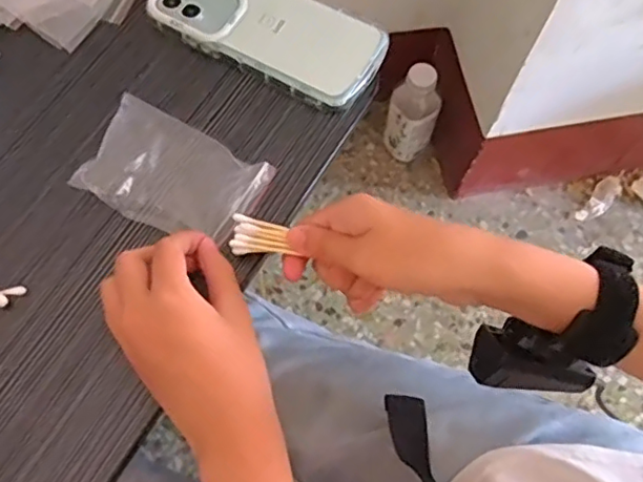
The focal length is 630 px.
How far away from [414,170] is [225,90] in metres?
0.580

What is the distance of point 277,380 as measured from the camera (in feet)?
1.826

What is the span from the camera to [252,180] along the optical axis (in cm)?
39.8

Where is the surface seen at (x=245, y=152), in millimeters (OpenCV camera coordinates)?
(-52, -60, 430)

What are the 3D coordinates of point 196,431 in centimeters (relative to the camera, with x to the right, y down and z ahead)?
(-6.4, 9.8, 32.0)

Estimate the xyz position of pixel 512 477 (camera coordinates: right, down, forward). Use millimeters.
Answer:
(124, 154, 407)

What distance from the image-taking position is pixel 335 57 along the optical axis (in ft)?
1.456

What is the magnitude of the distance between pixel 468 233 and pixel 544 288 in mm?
47

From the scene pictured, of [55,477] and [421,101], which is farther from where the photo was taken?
[421,101]

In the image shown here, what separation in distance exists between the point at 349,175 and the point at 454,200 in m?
0.165

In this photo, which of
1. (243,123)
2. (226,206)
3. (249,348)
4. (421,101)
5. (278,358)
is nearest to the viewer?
(249,348)

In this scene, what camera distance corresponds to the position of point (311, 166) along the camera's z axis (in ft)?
1.428

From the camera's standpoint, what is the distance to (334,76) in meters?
0.438

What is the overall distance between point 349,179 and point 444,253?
2.161ft

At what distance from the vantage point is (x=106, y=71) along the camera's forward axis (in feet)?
1.473

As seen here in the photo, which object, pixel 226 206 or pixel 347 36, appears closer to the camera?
pixel 226 206

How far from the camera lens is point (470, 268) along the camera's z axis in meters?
0.323

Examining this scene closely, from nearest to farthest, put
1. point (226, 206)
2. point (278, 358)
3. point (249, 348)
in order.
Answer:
point (249, 348), point (226, 206), point (278, 358)

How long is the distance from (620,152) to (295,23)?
28.48 inches

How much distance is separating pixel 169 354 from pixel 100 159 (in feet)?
0.513

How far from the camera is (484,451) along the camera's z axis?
0.441 metres

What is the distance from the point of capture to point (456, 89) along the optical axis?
87.7 centimetres

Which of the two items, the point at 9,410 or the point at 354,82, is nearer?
the point at 9,410
